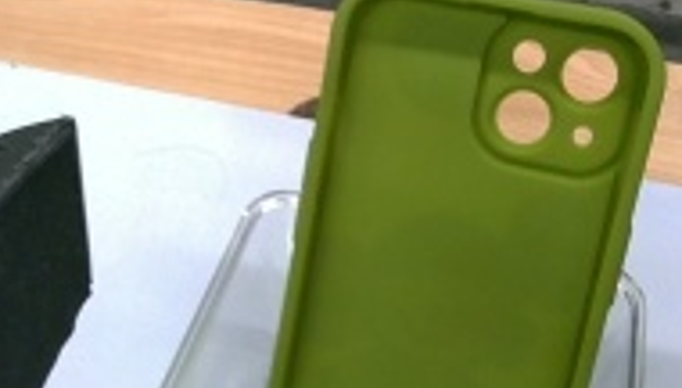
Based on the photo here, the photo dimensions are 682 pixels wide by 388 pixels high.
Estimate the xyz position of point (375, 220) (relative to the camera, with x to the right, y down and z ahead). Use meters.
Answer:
(0.009, 0.006, 0.197)

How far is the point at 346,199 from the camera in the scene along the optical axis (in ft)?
0.648

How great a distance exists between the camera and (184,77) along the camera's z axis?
37.3 centimetres

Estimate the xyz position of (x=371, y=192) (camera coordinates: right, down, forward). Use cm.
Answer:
(0.8, -0.1, 19.6)

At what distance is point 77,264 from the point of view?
10.0 centimetres

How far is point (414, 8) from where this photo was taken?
0.605 feet

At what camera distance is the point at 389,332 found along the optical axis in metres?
0.202

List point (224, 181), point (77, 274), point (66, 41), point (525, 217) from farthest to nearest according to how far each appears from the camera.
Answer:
point (66, 41) > point (224, 181) > point (525, 217) > point (77, 274)

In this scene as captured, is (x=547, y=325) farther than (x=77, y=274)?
Yes

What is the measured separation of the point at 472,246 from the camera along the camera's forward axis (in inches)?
7.64

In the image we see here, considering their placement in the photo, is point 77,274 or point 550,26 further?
point 550,26

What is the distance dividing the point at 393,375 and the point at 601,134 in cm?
7.9

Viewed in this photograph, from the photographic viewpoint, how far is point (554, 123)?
7.32 inches

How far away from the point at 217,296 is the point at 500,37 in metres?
0.140

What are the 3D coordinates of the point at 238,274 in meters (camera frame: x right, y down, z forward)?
(-0.036, 0.028, 0.279)

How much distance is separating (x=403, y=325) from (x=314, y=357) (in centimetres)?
2.5

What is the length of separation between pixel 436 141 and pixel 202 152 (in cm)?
14.8

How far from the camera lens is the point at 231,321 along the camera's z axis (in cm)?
26.7

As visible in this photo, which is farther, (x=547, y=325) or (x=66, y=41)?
(x=66, y=41)

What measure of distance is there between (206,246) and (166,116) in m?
0.070

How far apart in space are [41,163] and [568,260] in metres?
0.136

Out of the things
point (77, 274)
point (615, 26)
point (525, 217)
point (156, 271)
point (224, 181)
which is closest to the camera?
point (77, 274)

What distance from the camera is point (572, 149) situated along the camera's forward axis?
0.609 feet
